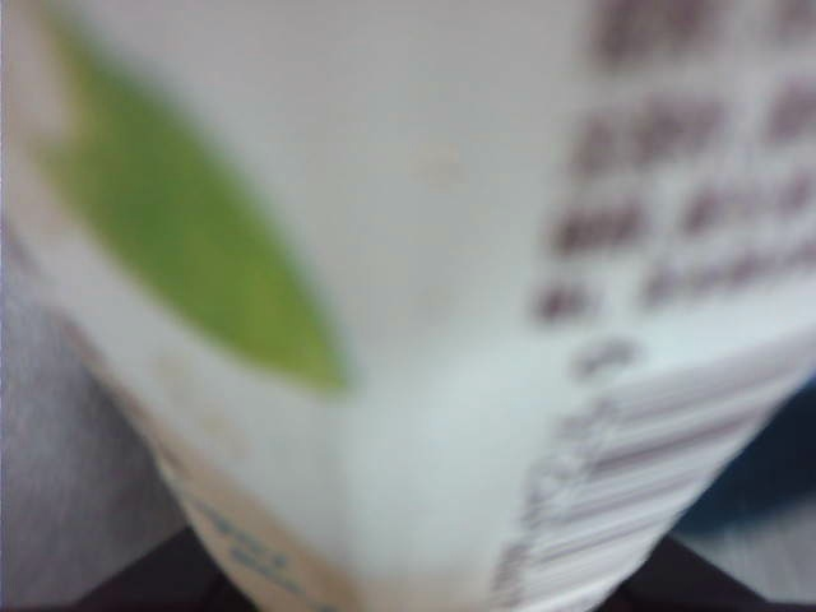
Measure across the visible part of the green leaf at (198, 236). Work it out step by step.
Physical size ≈ 2.8 cm
Endpoints: (73, 105), (341, 387)
Apparent size = √((341 − 73)² + (387 − 105)²) = 389 px
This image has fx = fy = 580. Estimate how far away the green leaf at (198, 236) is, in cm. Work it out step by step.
Depth = focal length × physical size ÷ apparent size = 580 × 2.8 ÷ 389 = 4.2 cm
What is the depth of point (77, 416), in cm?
17.4
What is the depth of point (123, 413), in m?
0.177
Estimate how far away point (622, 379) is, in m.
0.043
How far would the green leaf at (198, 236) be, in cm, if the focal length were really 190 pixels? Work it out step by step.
Depth = focal length × physical size ÷ apparent size = 190 × 2.8 ÷ 389 = 1.4 cm
